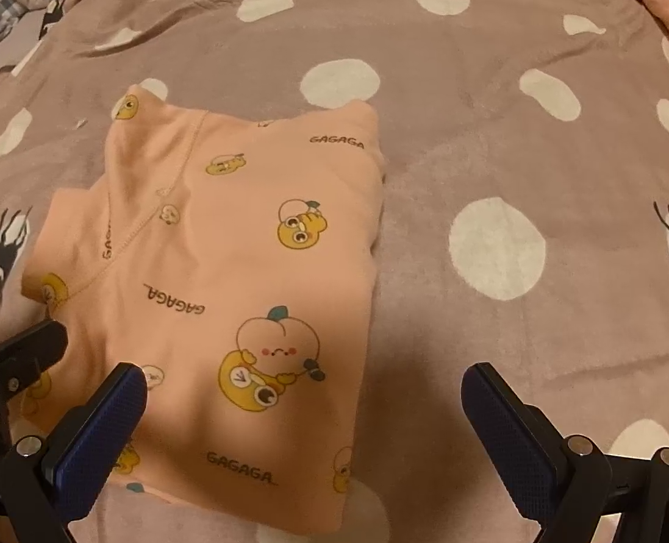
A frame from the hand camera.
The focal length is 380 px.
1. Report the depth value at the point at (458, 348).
Somewhere near 19.0 cm.
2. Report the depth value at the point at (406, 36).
Somewhere near 29.9 cm.
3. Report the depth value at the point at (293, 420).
Somewhere near 15.8 cm.
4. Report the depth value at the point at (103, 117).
Somewhere near 27.9 cm.
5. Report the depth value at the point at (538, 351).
Somewhere near 18.8 cm.
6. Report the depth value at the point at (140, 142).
Somewhere near 19.1 cm.
